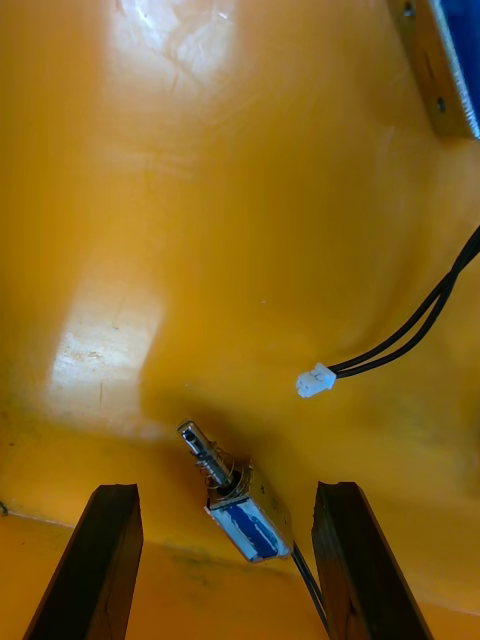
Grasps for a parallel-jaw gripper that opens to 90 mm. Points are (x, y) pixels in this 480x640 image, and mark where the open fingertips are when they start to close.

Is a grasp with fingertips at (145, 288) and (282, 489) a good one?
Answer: No

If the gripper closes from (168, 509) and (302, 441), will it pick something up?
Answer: Yes

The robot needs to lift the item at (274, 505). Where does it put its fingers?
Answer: [[180, 496], [293, 459]]

